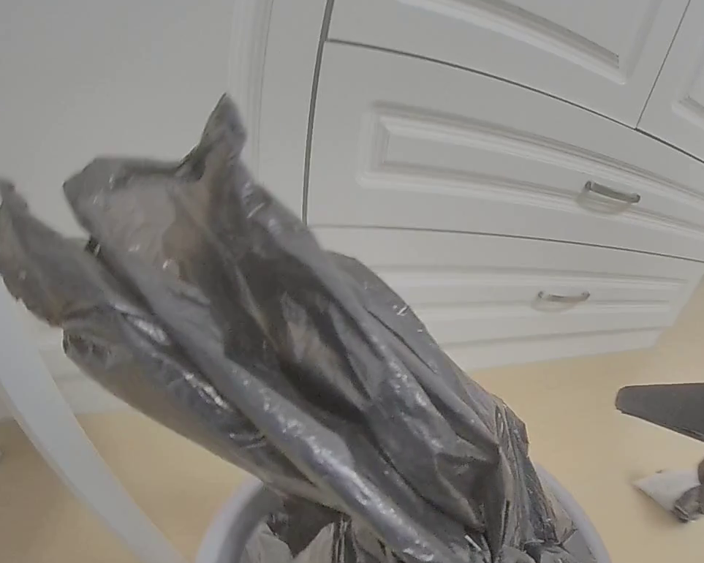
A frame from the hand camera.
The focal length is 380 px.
As seen in the photo, which lies farther from the camera: the spot at x=596, y=121 or the spot at x=615, y=218? Format: JSON
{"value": "spot at x=615, y=218"}
Does the spot at x=531, y=387 lie farther from the camera than the spot at x=194, y=58? Format: JSON
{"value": true}
Can you tell how far the spot at x=518, y=235 is from the camera, in cm? Format: JSON
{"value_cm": 47.5}
What's the camera's distance to the spot at x=537, y=66, in cm? Format: JSON
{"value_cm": 35.7}
